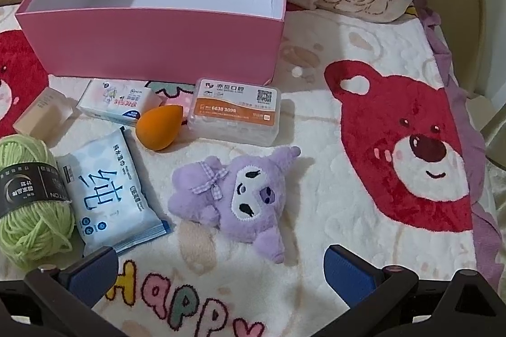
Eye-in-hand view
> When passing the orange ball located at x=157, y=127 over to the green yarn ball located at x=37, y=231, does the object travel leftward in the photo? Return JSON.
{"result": "yes"}
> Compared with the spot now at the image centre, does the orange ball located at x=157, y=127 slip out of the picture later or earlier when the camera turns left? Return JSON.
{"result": "later"}
